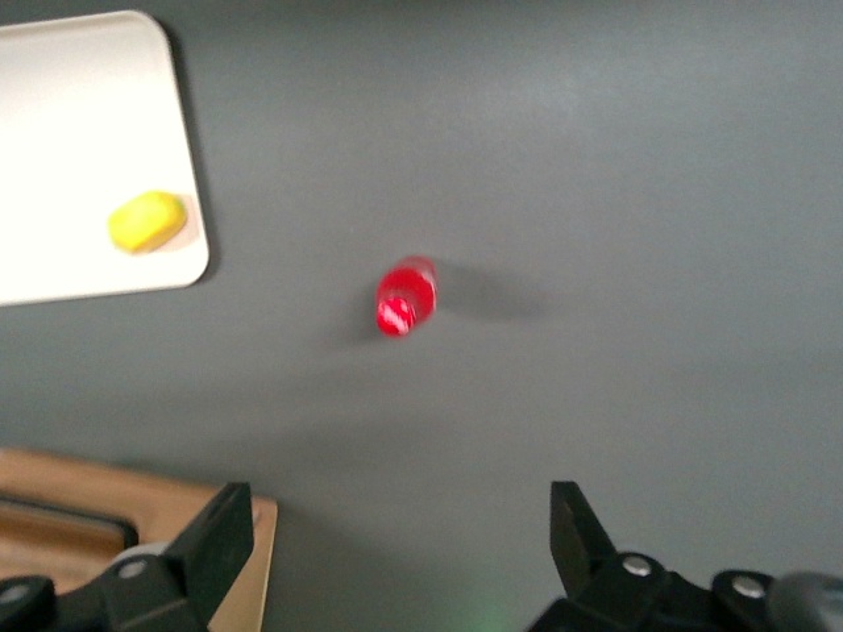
[INFO] gripper advance to level with the bottle located at <405, 298> (mm): 233
[INFO] Own-frame vertical fingertip shift toward the bottle located at <405, 298>: up
